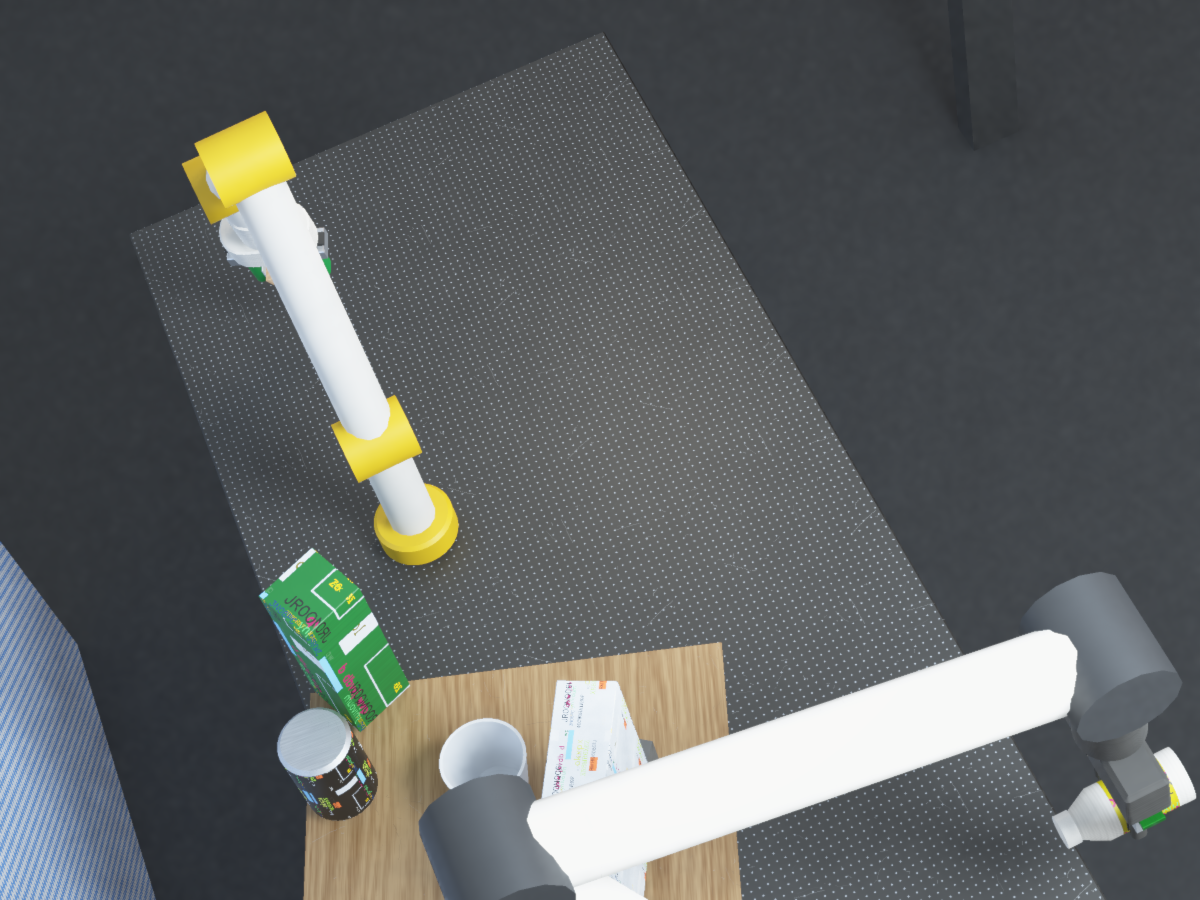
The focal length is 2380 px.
Input: please estimate depth for the can at (327, 764)
Output: 2.28 metres
Input: please estimate depth for the spot at pixel (323, 323)
Output: 2.27 metres
Input: please estimate depth for the box at (335, 639)
Output: 2.30 metres
Input: please estimate depth for the spot at pixel (549, 767)
Output: 2.12 metres
Input: please estimate depth for the spot at pixel (357, 329)
Output: 2.72 metres
Input: please estimate depth for the spot at pixel (211, 480)
Output: 3.58 metres
